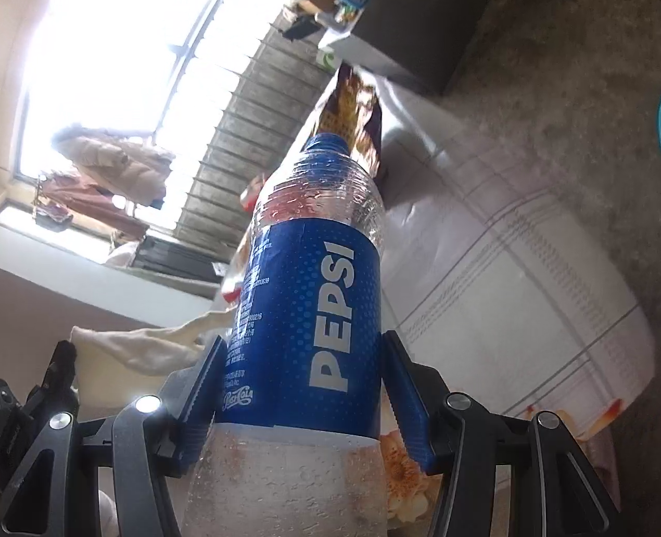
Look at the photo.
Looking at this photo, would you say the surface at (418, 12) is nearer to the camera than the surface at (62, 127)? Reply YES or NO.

YES

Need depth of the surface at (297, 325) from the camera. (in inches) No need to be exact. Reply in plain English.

The distance between the lens and the surface at (297, 325) is 3 inches.

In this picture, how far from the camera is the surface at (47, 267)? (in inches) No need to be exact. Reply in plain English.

Along the camera's viewing axis, the surface at (47, 267) is 39 inches out.

